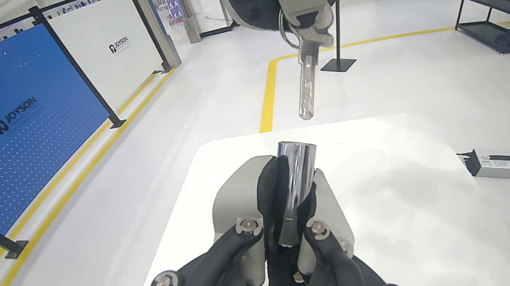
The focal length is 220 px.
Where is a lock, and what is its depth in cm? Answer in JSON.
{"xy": [296, 169], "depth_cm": 9.9}
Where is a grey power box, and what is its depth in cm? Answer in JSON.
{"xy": [496, 157], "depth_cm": 102.1}
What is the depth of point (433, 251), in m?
0.32
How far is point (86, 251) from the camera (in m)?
1.27
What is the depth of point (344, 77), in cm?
216.9
